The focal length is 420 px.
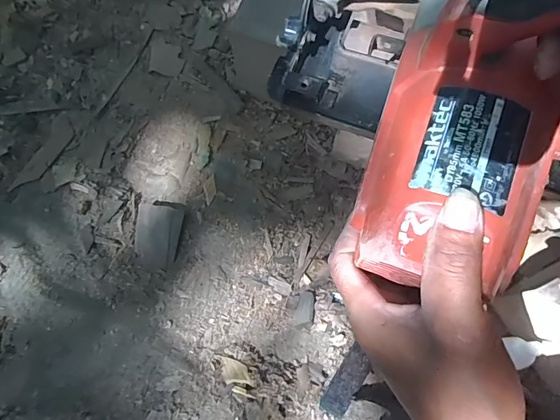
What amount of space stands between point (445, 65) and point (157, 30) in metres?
0.566

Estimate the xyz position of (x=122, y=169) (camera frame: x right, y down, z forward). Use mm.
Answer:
(-227, -59, 599)

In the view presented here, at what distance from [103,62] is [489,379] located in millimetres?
668

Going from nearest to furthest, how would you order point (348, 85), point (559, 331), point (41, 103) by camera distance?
point (348, 85) < point (559, 331) < point (41, 103)

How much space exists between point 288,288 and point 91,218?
0.289 m

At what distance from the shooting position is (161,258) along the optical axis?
0.548m

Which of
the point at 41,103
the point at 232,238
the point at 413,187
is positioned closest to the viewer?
the point at 413,187

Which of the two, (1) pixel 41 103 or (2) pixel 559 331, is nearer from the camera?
(2) pixel 559 331

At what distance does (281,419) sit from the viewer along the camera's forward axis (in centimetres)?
50.0

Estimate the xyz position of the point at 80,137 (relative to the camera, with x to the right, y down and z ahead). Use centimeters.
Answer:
(-29.7, -10.8, 62.0)

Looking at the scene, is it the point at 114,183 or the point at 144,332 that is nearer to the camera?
the point at 144,332

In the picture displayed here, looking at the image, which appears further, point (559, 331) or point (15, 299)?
point (15, 299)

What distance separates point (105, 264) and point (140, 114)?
22.8cm

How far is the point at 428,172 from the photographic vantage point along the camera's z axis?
0.681 ft

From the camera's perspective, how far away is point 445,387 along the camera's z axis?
185 millimetres

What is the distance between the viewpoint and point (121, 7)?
2.234 feet

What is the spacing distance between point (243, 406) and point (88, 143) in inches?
16.86

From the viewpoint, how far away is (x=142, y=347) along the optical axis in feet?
1.718

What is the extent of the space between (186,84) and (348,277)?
48.3 cm

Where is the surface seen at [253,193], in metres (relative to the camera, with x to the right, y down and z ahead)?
(-0.036, -0.023, 0.575)

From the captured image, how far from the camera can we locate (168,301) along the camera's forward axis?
54.0 centimetres

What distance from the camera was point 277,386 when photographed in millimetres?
502

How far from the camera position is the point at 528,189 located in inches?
8.47
